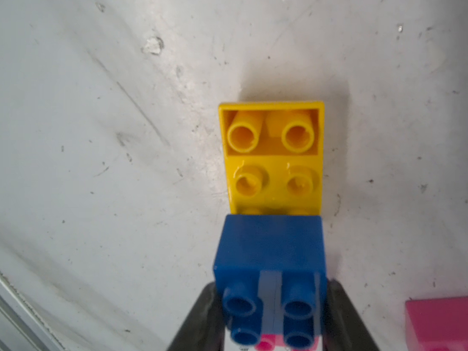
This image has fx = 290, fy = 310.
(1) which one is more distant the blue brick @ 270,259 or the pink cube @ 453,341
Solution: pink cube
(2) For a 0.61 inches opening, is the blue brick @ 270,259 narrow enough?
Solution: No
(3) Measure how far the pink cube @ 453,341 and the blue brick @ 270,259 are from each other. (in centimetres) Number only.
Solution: 9.9
